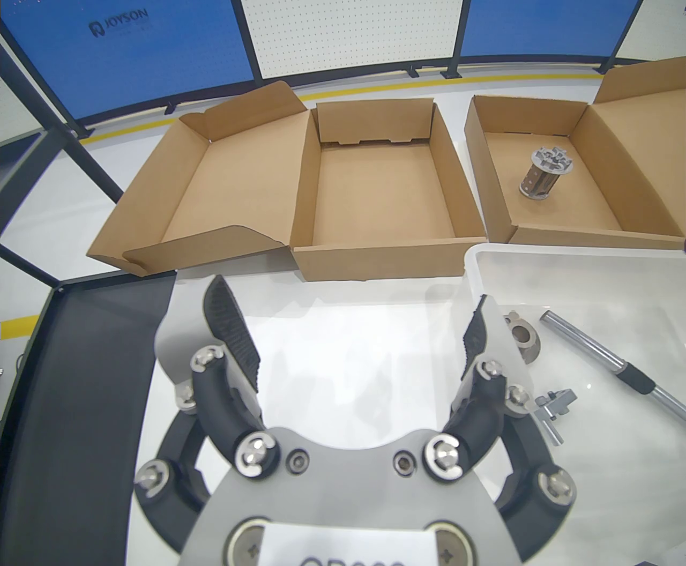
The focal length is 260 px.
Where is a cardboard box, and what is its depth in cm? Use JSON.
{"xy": [363, 187], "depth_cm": 40.4}
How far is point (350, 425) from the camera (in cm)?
24.4
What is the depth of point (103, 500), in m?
0.237
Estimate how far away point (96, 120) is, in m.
1.359
